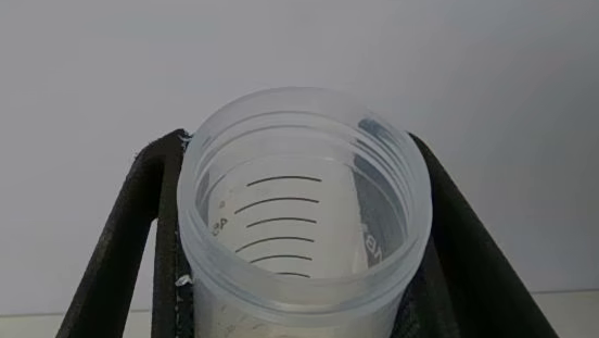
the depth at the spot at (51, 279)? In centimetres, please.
35.1 centimetres
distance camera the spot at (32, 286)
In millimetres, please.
351 millimetres
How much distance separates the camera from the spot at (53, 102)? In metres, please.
0.268 metres
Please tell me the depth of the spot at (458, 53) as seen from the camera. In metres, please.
0.284 metres
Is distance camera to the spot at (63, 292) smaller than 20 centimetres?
no
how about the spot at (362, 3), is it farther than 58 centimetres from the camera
no
